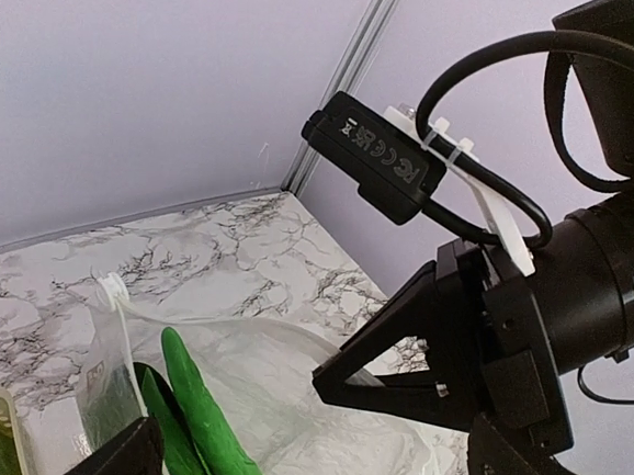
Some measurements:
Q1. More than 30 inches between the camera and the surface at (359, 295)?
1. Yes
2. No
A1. 2.

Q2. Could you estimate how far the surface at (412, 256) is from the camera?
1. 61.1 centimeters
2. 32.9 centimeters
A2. 1.

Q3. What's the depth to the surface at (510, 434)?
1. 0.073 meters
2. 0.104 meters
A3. 1.

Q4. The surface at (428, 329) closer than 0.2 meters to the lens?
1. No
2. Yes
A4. 2.

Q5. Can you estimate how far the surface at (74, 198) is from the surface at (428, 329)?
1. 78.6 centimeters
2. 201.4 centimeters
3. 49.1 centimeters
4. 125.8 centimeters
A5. 3.

